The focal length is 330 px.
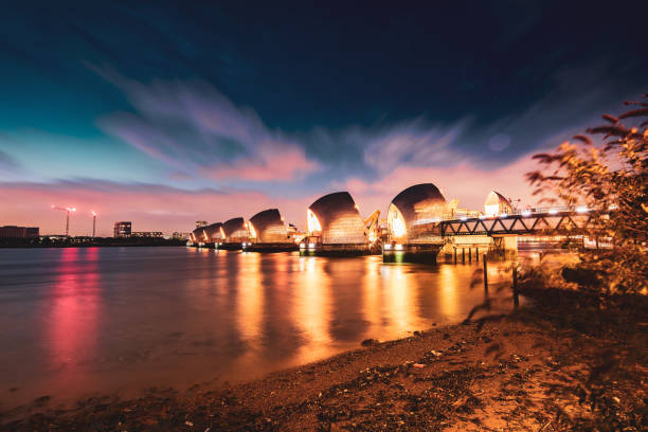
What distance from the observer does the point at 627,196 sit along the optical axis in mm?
2787

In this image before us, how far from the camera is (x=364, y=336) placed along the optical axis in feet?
35.9

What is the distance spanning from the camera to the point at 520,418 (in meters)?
4.50

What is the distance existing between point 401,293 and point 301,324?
8699mm

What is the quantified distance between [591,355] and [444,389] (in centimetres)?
384

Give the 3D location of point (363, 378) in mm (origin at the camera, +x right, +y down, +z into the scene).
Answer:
(788, 3227, 6648)

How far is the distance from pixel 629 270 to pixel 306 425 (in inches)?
170

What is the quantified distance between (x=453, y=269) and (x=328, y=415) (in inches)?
1386

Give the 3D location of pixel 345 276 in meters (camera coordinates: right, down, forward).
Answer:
(1.94, 5.43, 29.88)

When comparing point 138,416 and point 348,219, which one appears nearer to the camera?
point 138,416

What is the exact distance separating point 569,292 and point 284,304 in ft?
47.0

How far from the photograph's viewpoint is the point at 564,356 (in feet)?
23.5

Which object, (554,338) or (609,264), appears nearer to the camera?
(609,264)

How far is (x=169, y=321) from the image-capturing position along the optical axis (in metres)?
13.8

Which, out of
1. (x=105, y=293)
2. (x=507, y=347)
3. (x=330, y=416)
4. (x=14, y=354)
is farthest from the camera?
(x=105, y=293)

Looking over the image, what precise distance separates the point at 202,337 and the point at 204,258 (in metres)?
56.7

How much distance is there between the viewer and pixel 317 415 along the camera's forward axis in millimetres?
5098

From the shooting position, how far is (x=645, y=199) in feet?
9.22

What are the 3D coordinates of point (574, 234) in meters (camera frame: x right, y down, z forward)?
(2.34, 0.17, 3.13)

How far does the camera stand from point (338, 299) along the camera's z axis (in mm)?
18656

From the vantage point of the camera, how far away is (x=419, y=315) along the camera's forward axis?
46.0 feet

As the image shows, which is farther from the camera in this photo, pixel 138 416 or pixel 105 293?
pixel 105 293

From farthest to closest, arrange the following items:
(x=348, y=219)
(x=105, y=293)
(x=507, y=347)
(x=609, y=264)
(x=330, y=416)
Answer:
(x=348, y=219)
(x=105, y=293)
(x=507, y=347)
(x=330, y=416)
(x=609, y=264)
